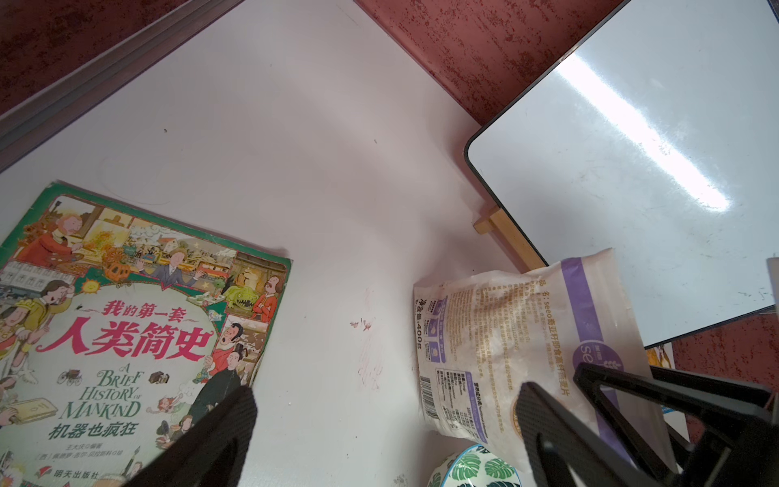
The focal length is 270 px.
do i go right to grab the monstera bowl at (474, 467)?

yes

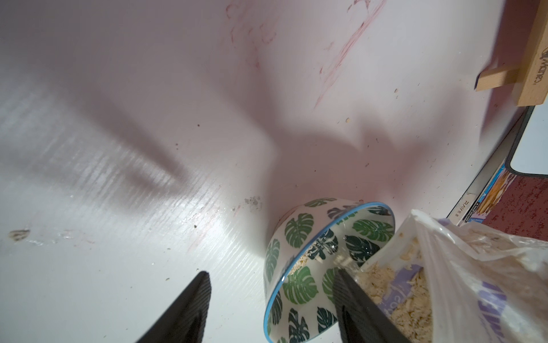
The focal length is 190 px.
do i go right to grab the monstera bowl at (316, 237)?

yes

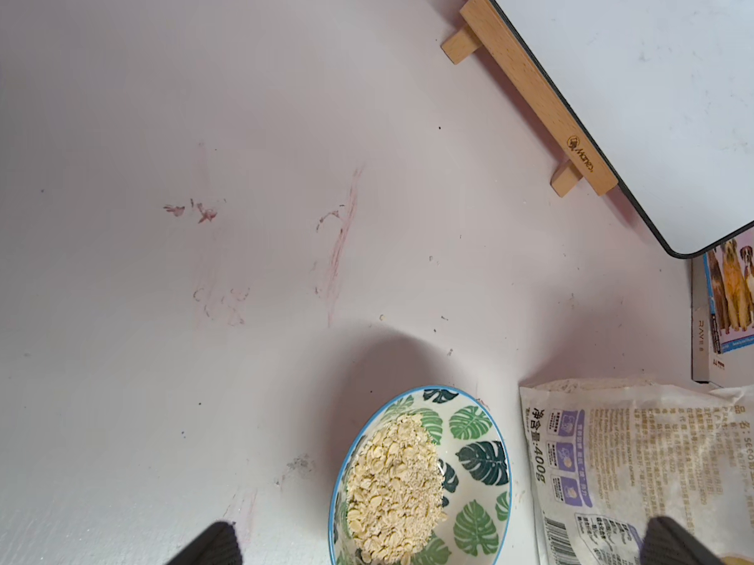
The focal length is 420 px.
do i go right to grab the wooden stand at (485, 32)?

yes

